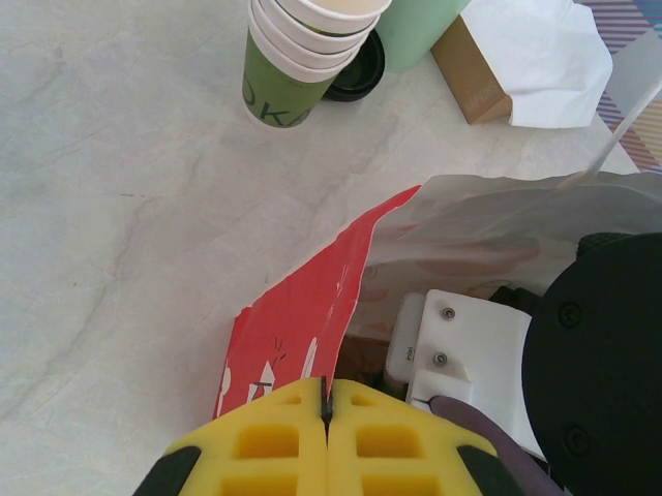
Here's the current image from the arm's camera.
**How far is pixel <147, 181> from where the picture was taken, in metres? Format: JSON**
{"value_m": 0.330}

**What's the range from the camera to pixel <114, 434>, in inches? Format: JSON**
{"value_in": 10.9}

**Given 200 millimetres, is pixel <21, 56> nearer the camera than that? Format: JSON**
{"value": false}

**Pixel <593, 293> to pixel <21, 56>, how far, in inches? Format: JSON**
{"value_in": 16.4}

